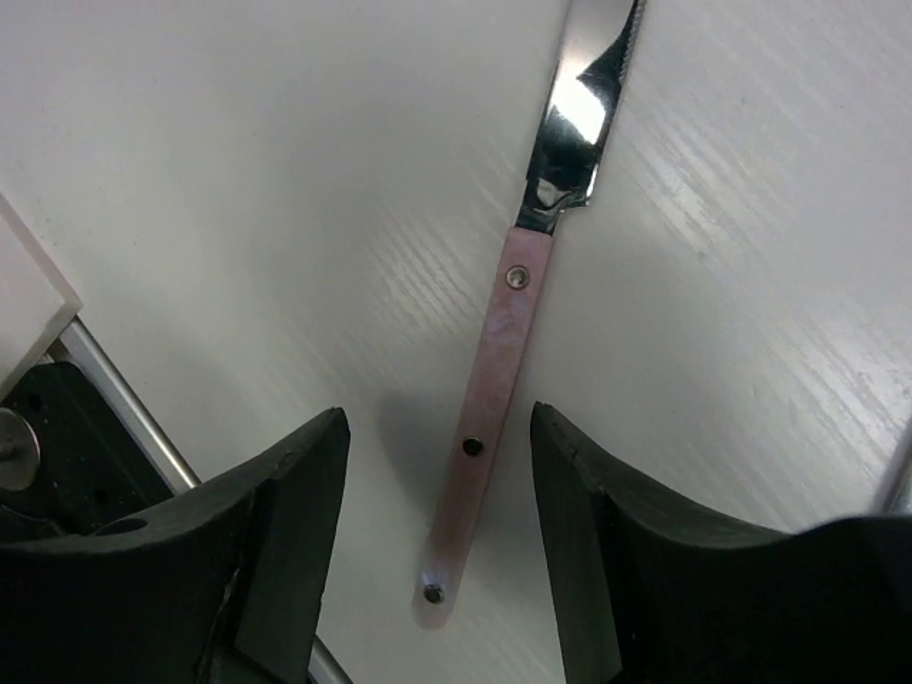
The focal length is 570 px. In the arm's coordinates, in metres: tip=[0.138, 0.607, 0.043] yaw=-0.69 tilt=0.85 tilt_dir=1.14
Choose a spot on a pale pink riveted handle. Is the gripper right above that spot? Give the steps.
Pale pink riveted handle: pixel (499, 335)
Where the gripper would land: (448, 413)
Gap right in the image ≈ 0.016 m
Gap up in the image ≈ 0.022 m
Image right, in the arm's axes = (cos(yaw), sin(yaw)) = (cos(-0.69), sin(-0.69)) = (0.771, -0.637)
Image up, in the arm's axes = (-sin(yaw), cos(yaw)) = (0.637, 0.771)
Move = gap right × image right + gap up × image up = 0.016 × (0.771, -0.637) + 0.022 × (0.637, 0.771) = (0.026, 0.007) m
Goal = tip + move = (0.138, 0.607) + (0.026, 0.007) = (0.164, 0.614) m
Distance to move = √(0.026² + 0.007²) = 0.027 m
Lined up (within 0.02 m)? 0.027 ≥ 0.02, so no
